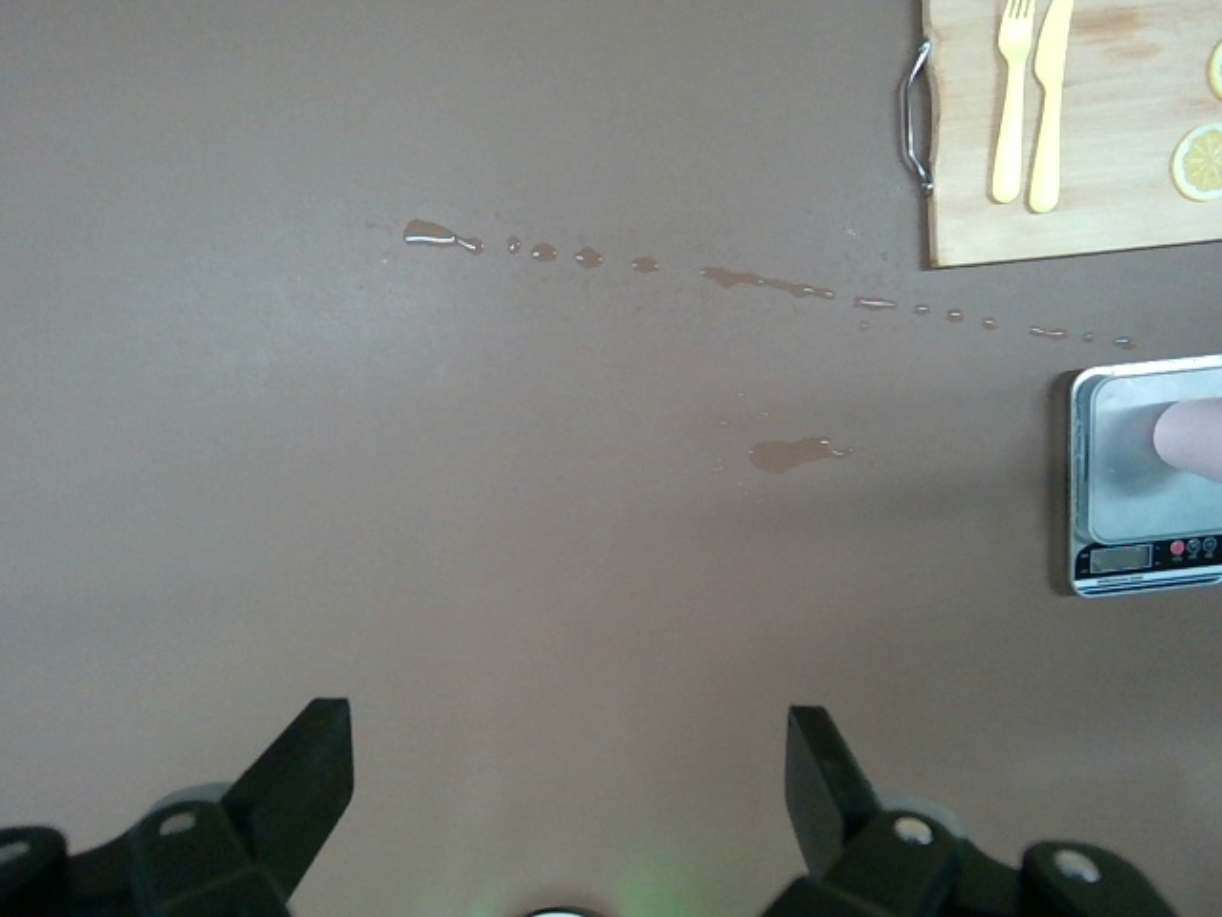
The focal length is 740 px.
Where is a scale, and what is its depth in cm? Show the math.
Position in the image: (1142, 514)
Endpoints: (1145, 363), (1145, 591)
Apparent span = 591 - 363 = 228 px
Physical span ~ 20.2 cm
Depth = focal length * physical span / apparent span = 740 * 20.2 / 228 = 65.6 cm
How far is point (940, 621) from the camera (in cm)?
67.1
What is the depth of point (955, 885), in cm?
9.7
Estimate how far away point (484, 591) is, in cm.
65.3
